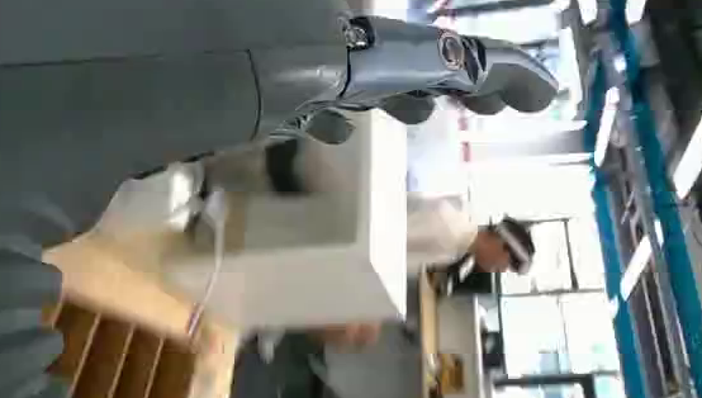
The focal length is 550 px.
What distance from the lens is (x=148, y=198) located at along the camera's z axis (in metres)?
0.50

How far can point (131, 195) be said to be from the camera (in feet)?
1.63

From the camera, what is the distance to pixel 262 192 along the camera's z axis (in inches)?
28.26

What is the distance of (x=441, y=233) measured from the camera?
6.427ft
